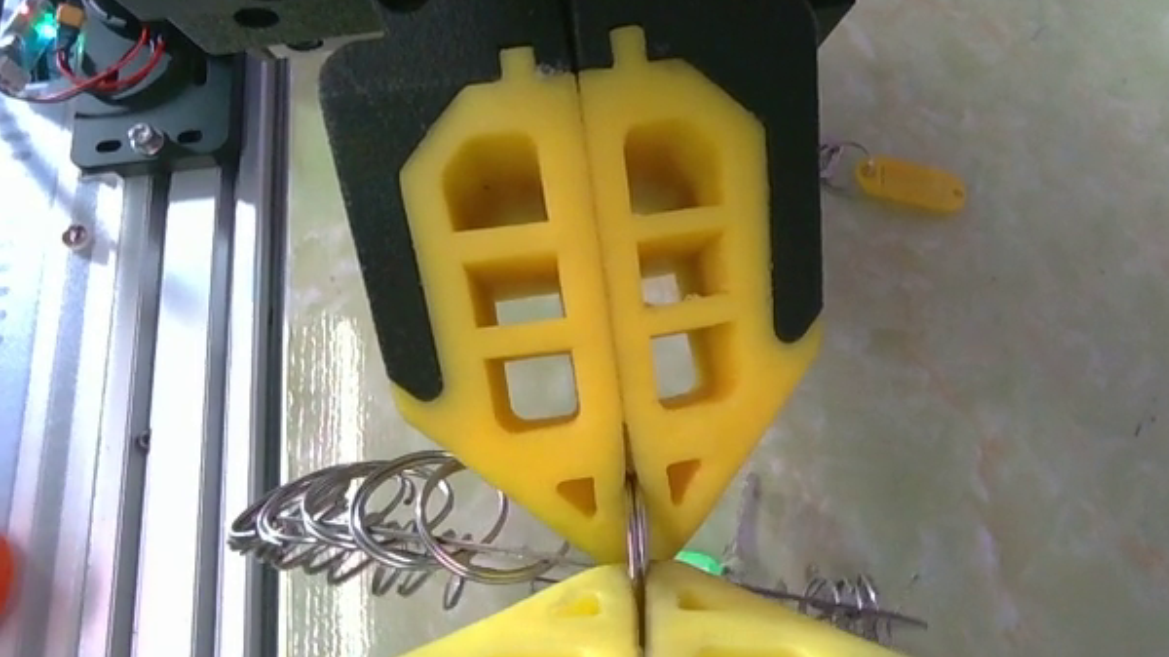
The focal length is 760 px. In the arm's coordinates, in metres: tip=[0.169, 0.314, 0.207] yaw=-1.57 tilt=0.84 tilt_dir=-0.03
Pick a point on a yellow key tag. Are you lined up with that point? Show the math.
Yellow key tag: at (883, 176)
Spot straight below the gripper: (626, 623)
Error right in the image ≈ 0.116 m
Error up in the image ≈ 0.178 m
Image right, in the arm's axes = (cos(yaw), sin(yaw)) = (cos(-1.57), sin(-1.57)) = (0.001, -1.000)
Image up, in the arm's axes = (-sin(yaw), cos(yaw)) = (1.000, 0.001)
Move = error right × image right + error up × image up = 0.116 × (0.001, -1.000) + 0.178 × (1.000, 0.001) = (0.178, -0.116) m
Goal = tip + move = (0.169, 0.314) + (0.178, -0.116) = (0.347, 0.198) m
Length of the move = √(0.178² + (-0.116)²) = 0.212 m
Lined up (within 0.02 m)? 0.212 ≥ 0.02, so no
